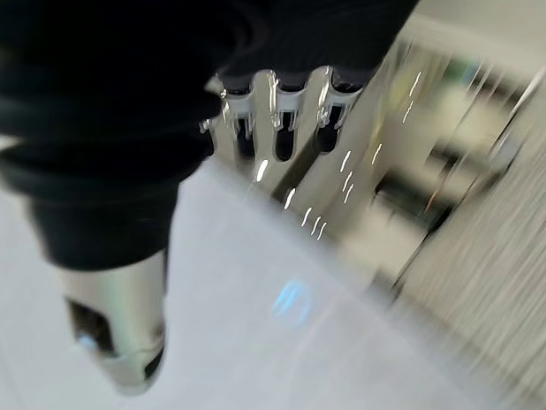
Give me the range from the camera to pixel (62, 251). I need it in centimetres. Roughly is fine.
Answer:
approx. 6 centimetres
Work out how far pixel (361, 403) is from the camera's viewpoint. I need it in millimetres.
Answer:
approx. 398 millimetres
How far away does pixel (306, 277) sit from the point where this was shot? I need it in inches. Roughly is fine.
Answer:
approx. 18 inches
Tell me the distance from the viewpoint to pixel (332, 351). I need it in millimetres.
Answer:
approx. 428 millimetres
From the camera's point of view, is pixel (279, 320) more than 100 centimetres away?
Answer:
no
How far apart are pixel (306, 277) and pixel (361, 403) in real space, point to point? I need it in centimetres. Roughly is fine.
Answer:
approx. 19 centimetres
